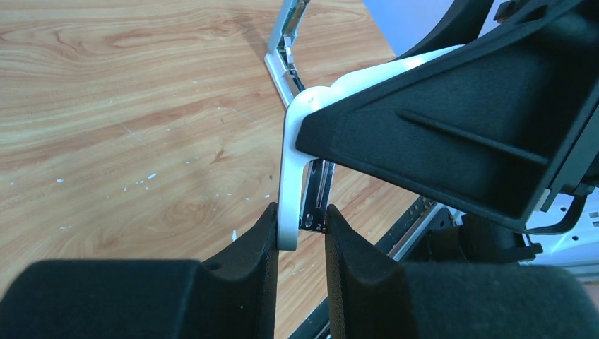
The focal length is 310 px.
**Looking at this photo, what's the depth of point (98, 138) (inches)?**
10.9

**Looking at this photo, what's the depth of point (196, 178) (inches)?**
12.5

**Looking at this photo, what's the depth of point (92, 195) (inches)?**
10.2

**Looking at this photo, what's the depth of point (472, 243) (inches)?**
16.1

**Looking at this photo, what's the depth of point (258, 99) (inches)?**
15.9

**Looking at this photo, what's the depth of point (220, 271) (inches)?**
2.7

